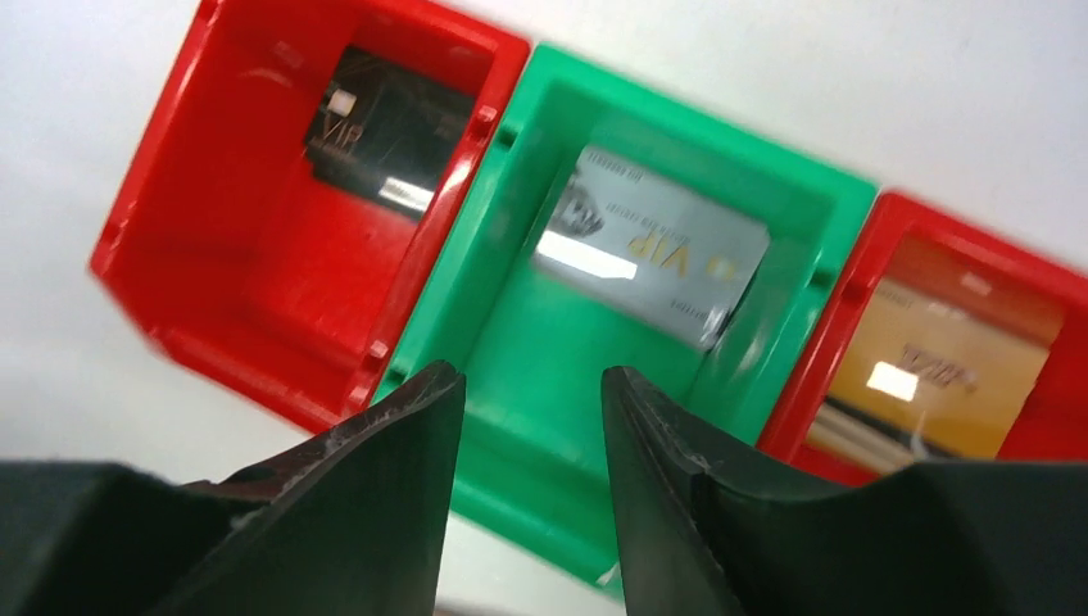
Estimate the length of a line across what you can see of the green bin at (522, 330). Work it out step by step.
Physical size ≈ 17.3 cm
Opposite edges: (510, 538), (708, 115)
Apparent size = √((708 - 510)² + (538 - 115)²) = 467 px
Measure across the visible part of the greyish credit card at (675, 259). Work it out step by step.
Physical size ≈ 8.8 cm
Opposite edges: (558, 201), (742, 292)
Apparent size = √((742 - 558)² + (292 - 201)²) = 205 px
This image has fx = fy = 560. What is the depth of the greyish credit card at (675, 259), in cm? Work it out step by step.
Distance = focal length · physical size / apparent size = 560 · 8.8 / 205 = 24.0 cm
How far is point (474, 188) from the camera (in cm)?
18.5
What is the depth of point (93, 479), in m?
0.033
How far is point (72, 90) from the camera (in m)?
0.291
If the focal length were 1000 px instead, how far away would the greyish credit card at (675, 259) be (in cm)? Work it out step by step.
Distance = focal length · physical size / apparent size = 1000 · 8.8 / 205 = 42.9 cm
